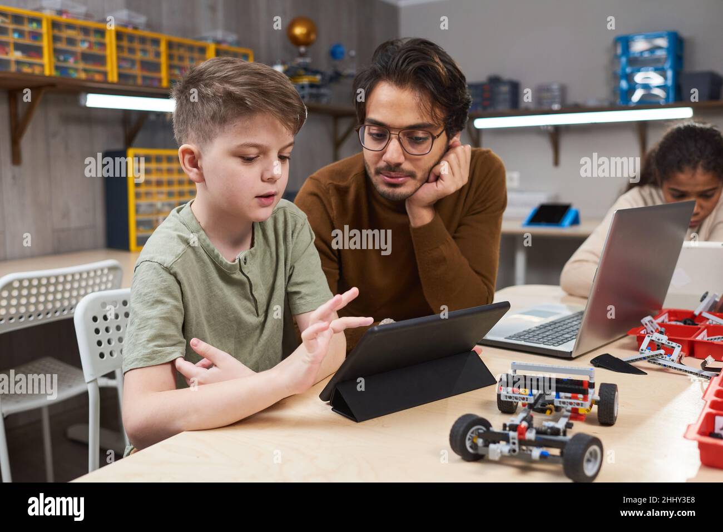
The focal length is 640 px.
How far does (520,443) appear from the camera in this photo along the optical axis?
67 cm

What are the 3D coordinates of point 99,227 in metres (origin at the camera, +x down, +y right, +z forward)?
(-0.17, -1.17, 2.87)

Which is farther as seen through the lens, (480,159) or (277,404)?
(480,159)

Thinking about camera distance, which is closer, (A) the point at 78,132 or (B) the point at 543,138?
(A) the point at 78,132

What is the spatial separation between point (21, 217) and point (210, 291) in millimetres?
1934

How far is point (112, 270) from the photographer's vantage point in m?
1.96

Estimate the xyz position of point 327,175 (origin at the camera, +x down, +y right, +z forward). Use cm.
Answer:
(-21, -8, 146)

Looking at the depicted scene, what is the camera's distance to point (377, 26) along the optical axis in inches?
175

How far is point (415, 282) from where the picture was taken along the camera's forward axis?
1.49 m

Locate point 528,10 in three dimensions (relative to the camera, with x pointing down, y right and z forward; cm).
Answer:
(-165, 107, 413)

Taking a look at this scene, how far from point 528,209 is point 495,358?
9.63 feet

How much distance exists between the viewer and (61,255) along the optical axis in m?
2.65

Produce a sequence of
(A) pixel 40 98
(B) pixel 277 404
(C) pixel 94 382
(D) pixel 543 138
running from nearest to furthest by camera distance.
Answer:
1. (B) pixel 277 404
2. (C) pixel 94 382
3. (A) pixel 40 98
4. (D) pixel 543 138

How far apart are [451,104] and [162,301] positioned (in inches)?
29.9

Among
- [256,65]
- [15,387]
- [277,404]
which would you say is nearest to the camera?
[277,404]

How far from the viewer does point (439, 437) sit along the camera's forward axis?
755 millimetres

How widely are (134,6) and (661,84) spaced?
2736 millimetres

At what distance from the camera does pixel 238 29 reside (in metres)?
3.42

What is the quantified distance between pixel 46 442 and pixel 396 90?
1.60 metres

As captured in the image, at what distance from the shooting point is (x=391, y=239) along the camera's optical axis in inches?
56.8

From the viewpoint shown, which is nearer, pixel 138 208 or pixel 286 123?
pixel 286 123

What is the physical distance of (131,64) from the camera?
2.69 metres

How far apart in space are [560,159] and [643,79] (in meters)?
0.72
